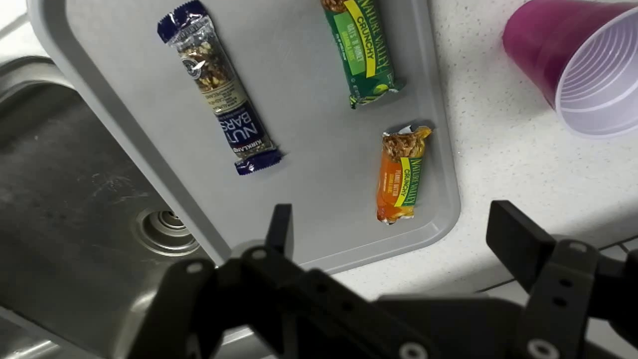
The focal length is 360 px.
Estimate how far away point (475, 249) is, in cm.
49.9
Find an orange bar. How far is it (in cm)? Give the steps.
Location: (401, 174)
Edge pixels: (380, 168), (420, 177)
Size in pixels = sqrt((420 - 380)^2 + (177 - 168)^2) = 41 px
True size ≈ 4.3 cm
Distance from the camera = focal length * true size / size in pixels = 360 * 4.3 / 41 = 37.8 cm
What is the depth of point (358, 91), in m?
0.328
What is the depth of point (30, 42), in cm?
31.0
